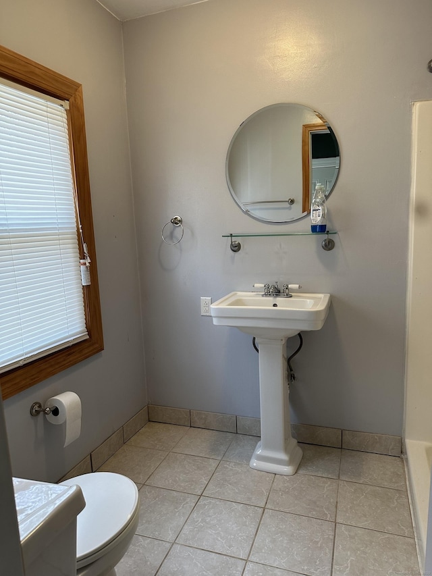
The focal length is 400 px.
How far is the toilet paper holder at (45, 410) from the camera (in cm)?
180.0
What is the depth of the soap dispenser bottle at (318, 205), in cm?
211.3
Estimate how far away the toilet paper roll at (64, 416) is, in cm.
181.5
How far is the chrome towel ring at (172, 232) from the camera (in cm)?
246.7
